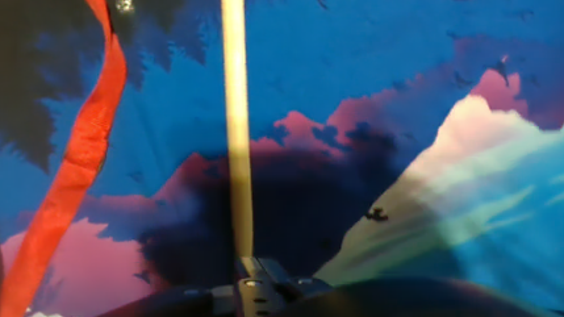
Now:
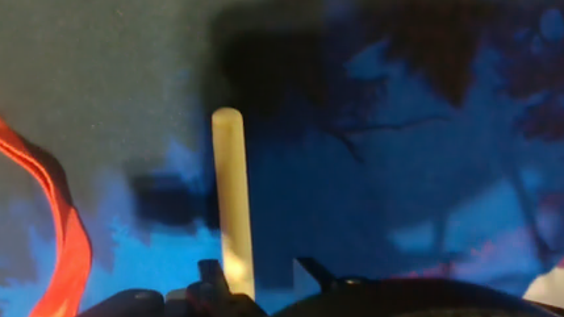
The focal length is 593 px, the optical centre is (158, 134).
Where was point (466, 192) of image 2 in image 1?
[402, 35]
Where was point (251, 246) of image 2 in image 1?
[246, 73]
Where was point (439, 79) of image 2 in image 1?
out of view
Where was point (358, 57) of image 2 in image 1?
out of view
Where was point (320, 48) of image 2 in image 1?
out of view
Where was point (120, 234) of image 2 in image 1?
[148, 60]
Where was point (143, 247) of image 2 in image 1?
[165, 72]
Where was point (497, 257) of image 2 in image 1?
[426, 87]
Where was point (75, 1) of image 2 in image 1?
out of view
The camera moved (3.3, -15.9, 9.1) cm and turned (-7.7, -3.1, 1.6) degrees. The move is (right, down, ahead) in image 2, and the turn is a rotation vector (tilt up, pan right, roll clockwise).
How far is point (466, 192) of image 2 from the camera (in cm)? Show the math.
In image 1: (402, 35)
Lens distortion: small
With the camera's turn undone = (402, 35) rotated by (7.7, 3.1, -1.6) degrees = (445, -61)
Parallax in y = -61 - 192 = -253 px
Pixels from centre = -61 - 134 = -195 px
Depth = (focal length * move down - pixels from centre * move ahead) / parallax = (593 * (-15.9) - (-195) * 9.1) / (-253) = (-9428.7 - (-1774.5)) / (-253) = -7654.2 / (-253) = 30.3 cm
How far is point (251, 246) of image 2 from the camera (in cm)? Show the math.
In image 1: (246, 73)
Lens distortion: small
With the camera's turn undone = (246, 73) rotated by (7.7, 3.1, -1.6) degrees = (279, -13)
Parallax in y = -13 - 246 = -259 px
Pixels from centre = -13 - 134 = -147 px
Depth = (focal length * move down - pixels from centre * move ahead) / parallax = (593 * (-15.9) - (-147) * 9.1) / (-259) = (-9428.7 - (-1337.7)) / (-259) = -8091 / (-259) = 31.2 cm
